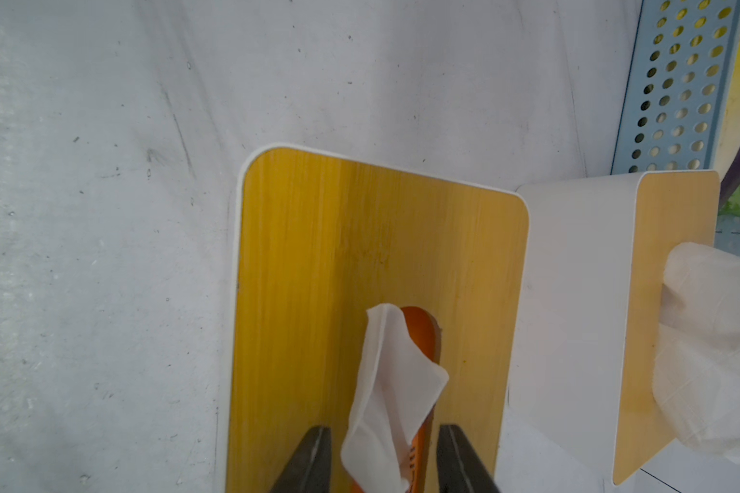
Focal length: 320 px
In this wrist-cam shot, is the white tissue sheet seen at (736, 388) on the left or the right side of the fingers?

right

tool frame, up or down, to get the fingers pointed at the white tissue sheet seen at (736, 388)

down

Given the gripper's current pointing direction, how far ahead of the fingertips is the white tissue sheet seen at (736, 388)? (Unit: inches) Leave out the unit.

3.3

